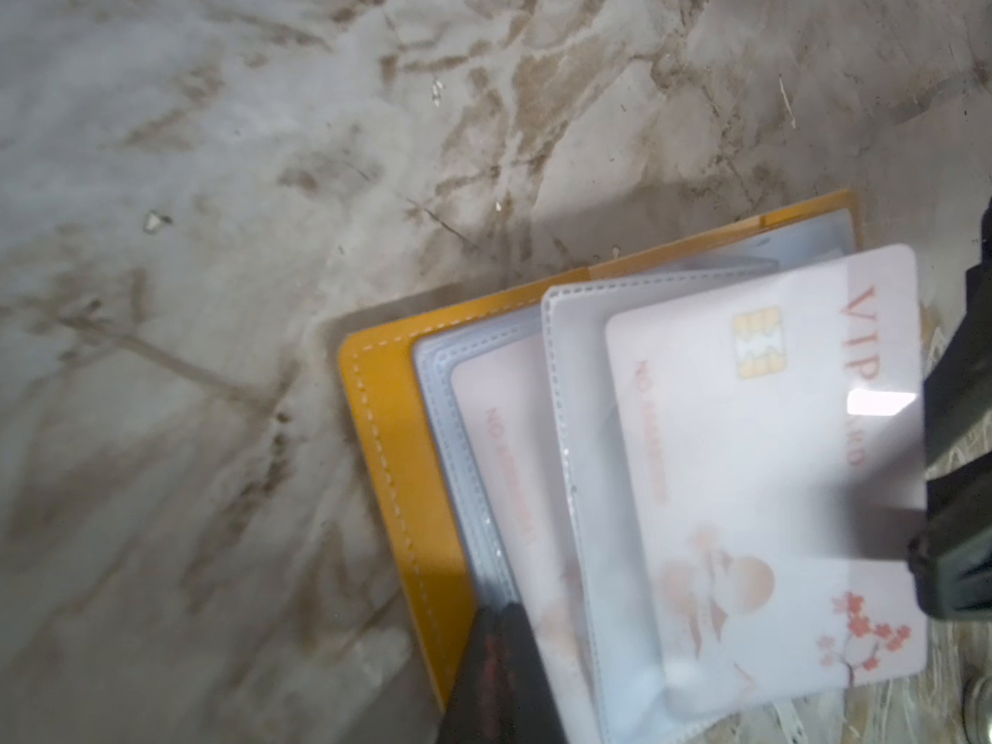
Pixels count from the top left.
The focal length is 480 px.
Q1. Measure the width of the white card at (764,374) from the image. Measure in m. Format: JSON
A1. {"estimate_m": 0.054}

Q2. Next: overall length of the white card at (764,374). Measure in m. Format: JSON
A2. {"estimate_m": 0.078}

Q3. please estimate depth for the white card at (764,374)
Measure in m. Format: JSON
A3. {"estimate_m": 0.085}

